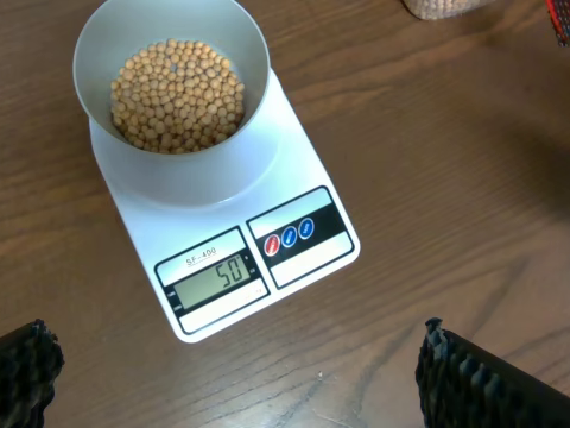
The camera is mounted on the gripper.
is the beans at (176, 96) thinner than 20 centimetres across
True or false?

True.

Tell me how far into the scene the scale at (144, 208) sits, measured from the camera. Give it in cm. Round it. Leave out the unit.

28

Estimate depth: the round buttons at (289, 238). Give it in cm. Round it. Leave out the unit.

29

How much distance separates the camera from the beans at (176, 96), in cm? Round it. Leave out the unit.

27

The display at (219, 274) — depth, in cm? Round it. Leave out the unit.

28

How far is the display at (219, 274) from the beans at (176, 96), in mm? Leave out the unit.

129

